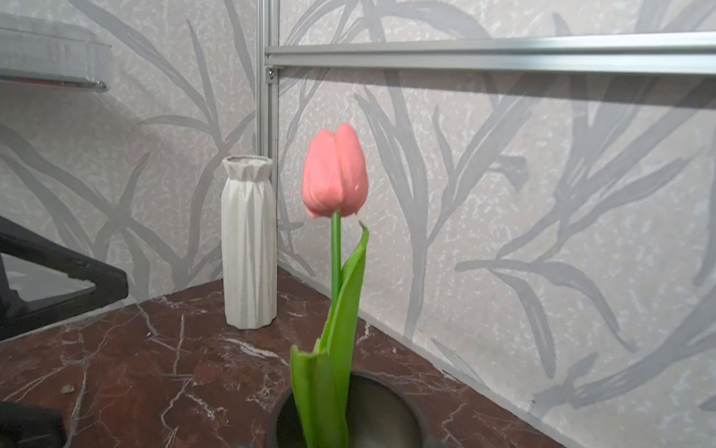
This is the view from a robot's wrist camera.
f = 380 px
Along the camera's viewing axis, the point at (81, 194) is fifty-nine centimetres out.
For the point at (278, 67) versus the point at (658, 386), closer to the camera is the point at (658, 386).
The depth of the point at (39, 123) is fifty-four centimetres.
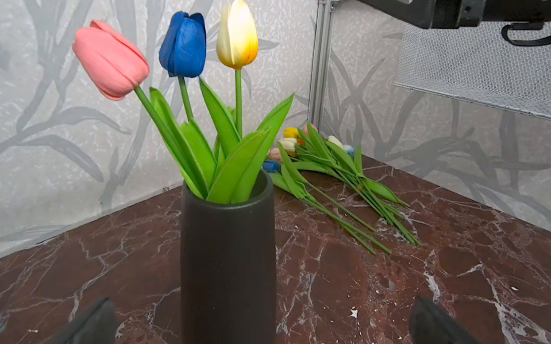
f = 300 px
Along the camera's viewing axis, the point at (535, 58) is fifty centimetres out.
For the point at (405, 318) versus the point at (270, 258), closer to the camera is the point at (270, 258).
The depth of the point at (464, 239) is fifty-four centimetres.
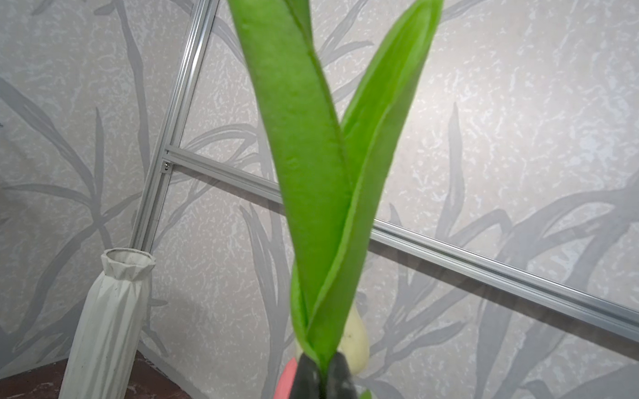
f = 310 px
Along the camera's viewing axis, the point at (537, 24) is forty-two centimetres out.
For the point at (75, 397) versus the point at (201, 358), closer to the camera is the point at (75, 397).
The depth of the point at (521, 267) is forty-one centimetres.
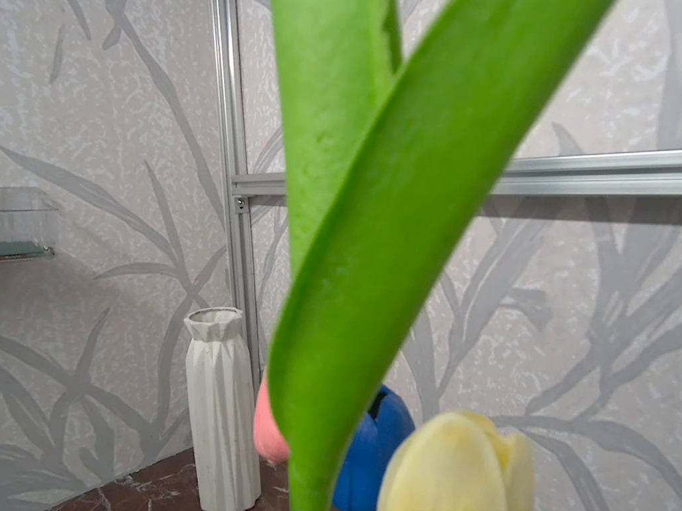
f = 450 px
Along the camera's viewing axis, the point at (315, 492) is eight centimetres out.
For the point at (277, 269) versus the point at (300, 86), closer to the camera is the point at (300, 86).
The depth of the point at (655, 465) is forty centimetres.
